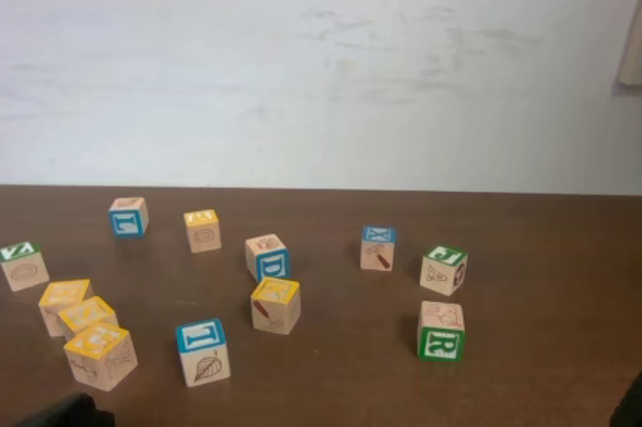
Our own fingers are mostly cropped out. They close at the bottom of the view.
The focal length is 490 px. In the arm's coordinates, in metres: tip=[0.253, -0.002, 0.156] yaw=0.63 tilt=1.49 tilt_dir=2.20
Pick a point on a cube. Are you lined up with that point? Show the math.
Cube: at (200, 336)
Going straight down, the gripper lands: below the image
Offset right in the image ≈ -0.092 m
Offset up in the image ≈ 0.187 m
Image right, in the arm's axes = (cos(yaw), sin(yaw)) = (cos(0.63), sin(0.63)) = (0.808, 0.589)
Image up, in the arm's axes = (-sin(yaw), cos(yaw)) = (-0.589, 0.808)
Move = offset right * image right + offset up * image up = -0.092 * (0.808, 0.589) + 0.187 * (-0.589, 0.808) = (-0.184, 0.097) m
New position = tip + move = (0.253, -0.002) + (-0.184, 0.097) = (0.069, 0.095) m
Length of the move = sqrt((-0.184)^2 + 0.097^2) = 0.208 m
Lined up (within 0.02 m)? 0.208 >= 0.02, so no
